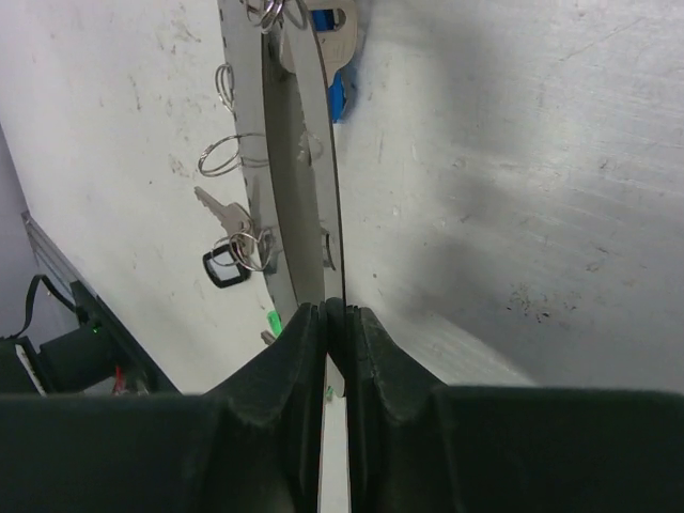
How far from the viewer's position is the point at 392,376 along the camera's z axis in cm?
8.6

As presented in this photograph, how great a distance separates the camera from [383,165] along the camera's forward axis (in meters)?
0.15

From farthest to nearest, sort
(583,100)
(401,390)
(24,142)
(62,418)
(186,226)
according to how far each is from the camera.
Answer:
(24,142) → (186,226) → (583,100) → (401,390) → (62,418)

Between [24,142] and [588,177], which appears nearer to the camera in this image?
[588,177]

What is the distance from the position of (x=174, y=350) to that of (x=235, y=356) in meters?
0.11

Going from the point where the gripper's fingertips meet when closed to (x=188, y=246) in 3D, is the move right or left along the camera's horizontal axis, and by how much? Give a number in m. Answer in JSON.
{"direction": "left", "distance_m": 0.093}

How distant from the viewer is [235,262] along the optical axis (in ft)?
0.81

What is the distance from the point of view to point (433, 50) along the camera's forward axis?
0.408 feet

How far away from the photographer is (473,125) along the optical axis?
0.405ft

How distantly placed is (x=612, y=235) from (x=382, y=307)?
0.09 metres

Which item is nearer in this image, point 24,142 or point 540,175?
point 540,175

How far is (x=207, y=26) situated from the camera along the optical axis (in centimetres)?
19.4

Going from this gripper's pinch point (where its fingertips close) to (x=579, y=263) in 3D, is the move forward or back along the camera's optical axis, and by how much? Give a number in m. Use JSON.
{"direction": "back", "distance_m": 0.033}

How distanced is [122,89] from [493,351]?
258 mm

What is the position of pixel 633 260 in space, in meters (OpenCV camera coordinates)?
(0.068, 0.001, 0.107)

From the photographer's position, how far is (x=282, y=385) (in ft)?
0.27

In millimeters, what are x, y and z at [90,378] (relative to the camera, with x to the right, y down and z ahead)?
(-259, 126, 476)

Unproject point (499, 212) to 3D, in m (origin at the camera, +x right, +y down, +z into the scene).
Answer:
(0.043, -0.012, 0.127)

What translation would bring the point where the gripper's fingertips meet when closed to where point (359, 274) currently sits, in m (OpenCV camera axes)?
(0.008, -0.011, 0.030)

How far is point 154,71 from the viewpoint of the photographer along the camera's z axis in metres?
0.24

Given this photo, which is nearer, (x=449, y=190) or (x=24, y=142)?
(x=449, y=190)

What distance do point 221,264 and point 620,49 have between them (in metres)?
0.21

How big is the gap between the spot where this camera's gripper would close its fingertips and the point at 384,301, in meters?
0.03

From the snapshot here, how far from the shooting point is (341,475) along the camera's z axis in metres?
0.24

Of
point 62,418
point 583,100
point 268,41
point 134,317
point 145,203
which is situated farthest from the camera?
point 134,317

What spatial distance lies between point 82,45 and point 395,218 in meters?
0.27

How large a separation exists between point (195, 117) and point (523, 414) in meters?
0.23
